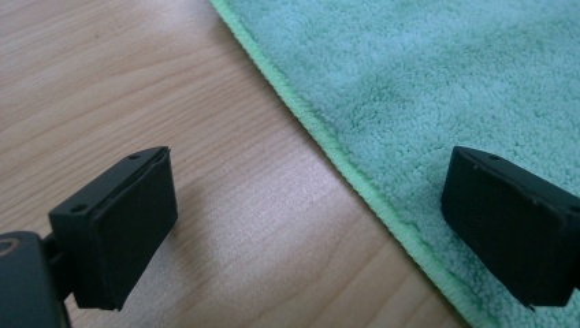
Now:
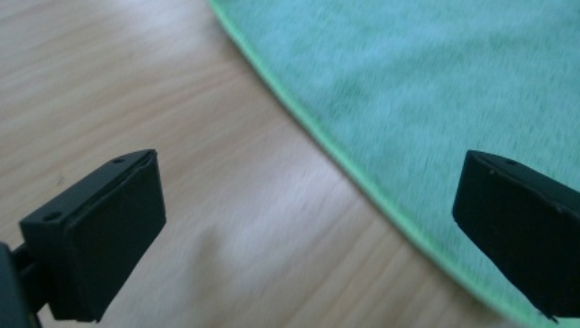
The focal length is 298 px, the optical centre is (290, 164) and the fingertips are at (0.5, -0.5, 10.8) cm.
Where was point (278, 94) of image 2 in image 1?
[282, 94]
